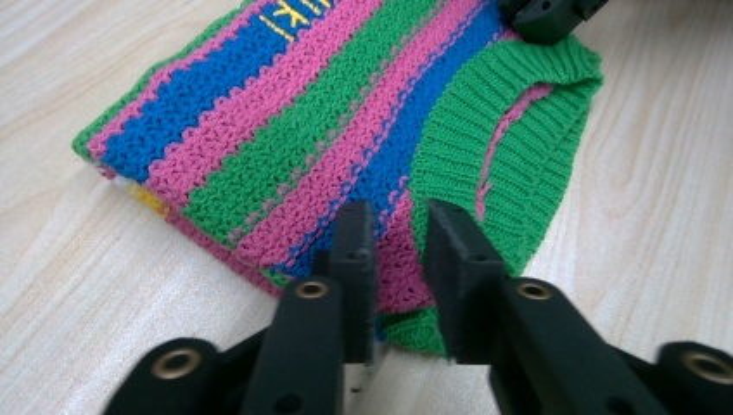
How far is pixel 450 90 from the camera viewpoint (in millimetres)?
118

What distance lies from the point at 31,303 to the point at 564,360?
137 millimetres

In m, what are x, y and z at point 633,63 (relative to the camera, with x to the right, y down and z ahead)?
(0.121, -0.066, 0.169)

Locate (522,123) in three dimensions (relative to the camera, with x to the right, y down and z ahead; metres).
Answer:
(0.053, -0.029, 0.127)

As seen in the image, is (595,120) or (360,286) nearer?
(360,286)

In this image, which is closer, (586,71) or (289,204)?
(289,204)

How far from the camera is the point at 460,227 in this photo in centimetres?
8.2

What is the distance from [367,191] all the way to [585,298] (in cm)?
8.3

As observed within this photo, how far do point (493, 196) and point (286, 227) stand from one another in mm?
60

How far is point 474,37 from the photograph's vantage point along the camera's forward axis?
0.13 metres

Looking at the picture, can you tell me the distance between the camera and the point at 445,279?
0.258 feet

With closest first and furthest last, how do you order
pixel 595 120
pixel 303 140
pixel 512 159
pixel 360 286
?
pixel 360 286 → pixel 303 140 → pixel 512 159 → pixel 595 120

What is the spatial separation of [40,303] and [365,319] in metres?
0.10

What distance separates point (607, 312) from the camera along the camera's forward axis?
4.80 inches

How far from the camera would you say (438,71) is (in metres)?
0.12

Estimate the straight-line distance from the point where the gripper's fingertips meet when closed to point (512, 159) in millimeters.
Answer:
43

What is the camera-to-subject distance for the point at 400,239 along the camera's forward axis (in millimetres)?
95

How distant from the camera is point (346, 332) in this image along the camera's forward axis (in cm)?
7.3

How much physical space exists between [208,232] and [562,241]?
4.48 inches

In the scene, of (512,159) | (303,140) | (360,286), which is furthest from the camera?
(512,159)

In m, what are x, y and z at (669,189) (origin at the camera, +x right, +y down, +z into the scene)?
(0.117, -0.007, 0.143)

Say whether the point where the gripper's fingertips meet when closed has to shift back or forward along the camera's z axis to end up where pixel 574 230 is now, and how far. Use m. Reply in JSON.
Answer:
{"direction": "forward", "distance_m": 0.019}

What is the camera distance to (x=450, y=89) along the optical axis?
0.12 m

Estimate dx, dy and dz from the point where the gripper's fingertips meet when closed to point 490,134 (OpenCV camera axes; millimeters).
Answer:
(28, -30, 1)

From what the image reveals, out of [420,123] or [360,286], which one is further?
[420,123]

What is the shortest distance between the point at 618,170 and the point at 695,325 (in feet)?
0.19

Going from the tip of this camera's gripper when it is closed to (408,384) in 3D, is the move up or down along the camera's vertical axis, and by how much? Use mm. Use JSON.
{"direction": "down", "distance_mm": 44}
